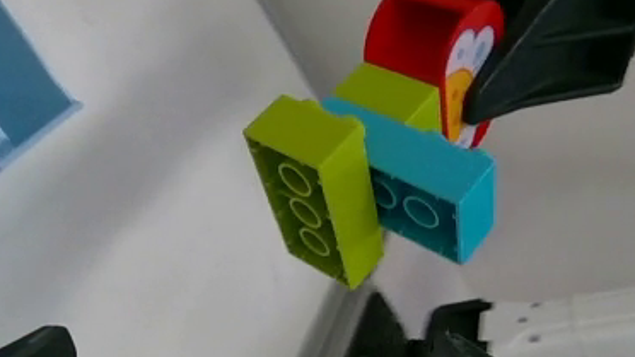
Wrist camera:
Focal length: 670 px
<question>In a mirror-image copy of this photo, is the small yellow-green brick seen at (308, 152) to the right or left of the small teal square brick seen at (432, 183)?</question>
<answer>right</answer>
<question>Which way should I push the small yellow-green brick seen at (308, 152) to get it closer to the small teal square brick seen at (432, 183): right or left, from the camera's view?</question>
<answer>right</answer>
